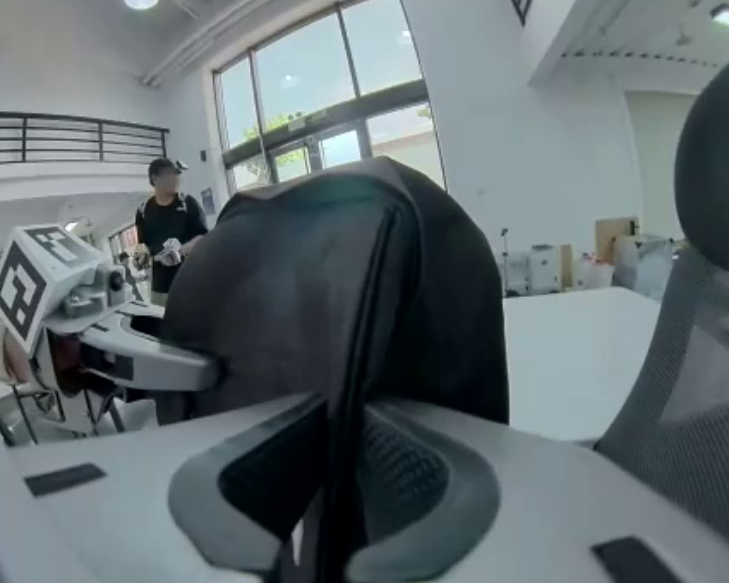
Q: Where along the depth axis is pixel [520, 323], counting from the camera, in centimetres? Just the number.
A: 66.1
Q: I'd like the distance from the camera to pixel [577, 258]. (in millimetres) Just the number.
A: 2461
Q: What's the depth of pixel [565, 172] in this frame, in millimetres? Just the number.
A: 2339
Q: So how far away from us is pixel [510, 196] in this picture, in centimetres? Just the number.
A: 262.8
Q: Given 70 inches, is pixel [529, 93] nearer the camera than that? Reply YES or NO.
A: NO
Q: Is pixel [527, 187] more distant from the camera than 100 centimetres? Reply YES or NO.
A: YES
